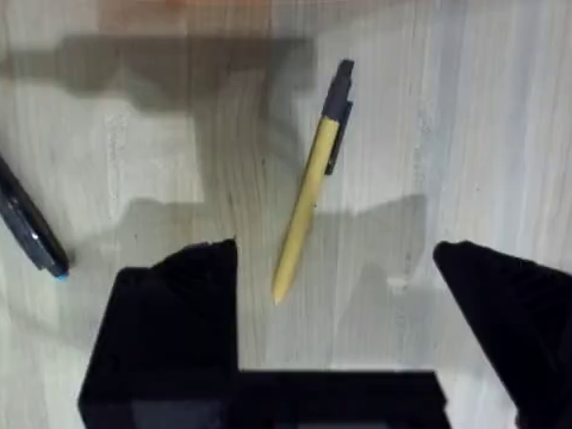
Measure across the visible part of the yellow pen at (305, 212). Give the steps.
Physical size ≈ 14.8 cm
Edge pixels: (278, 301), (351, 61)
Apparent size = sqrt((351 - 278)^2 + (301 - 61)^2) = 251 px
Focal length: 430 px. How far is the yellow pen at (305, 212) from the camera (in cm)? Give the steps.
Depth = focal length * physical size / apparent size = 430 * 14.8 / 251 = 25.4 cm
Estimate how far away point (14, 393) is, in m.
0.265
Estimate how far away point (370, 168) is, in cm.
26.3
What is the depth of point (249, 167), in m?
0.253
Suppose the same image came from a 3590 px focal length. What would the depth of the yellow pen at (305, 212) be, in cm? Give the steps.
Depth = focal length * physical size / apparent size = 3590 * 14.8 / 251 = 211.7 cm
